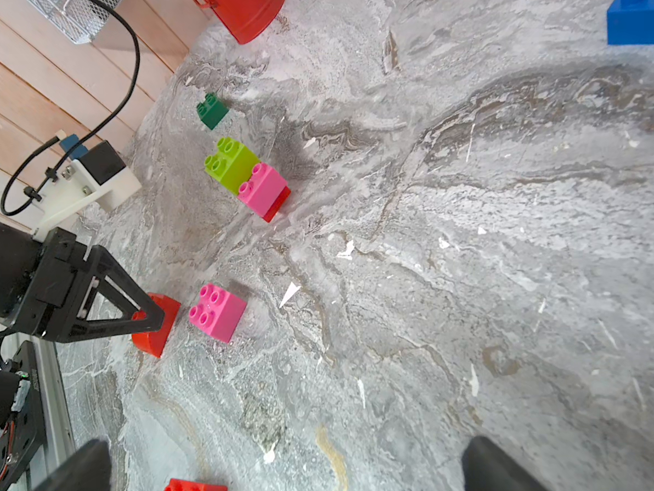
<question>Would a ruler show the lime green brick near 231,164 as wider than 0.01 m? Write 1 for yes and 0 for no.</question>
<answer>1</answer>
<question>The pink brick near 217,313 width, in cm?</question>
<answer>3.4 cm</answer>
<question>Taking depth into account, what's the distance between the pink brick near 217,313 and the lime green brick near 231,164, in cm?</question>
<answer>10.4 cm</answer>
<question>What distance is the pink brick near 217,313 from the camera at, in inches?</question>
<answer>10.8 in</answer>
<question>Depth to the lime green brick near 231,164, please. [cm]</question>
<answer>27.7 cm</answer>
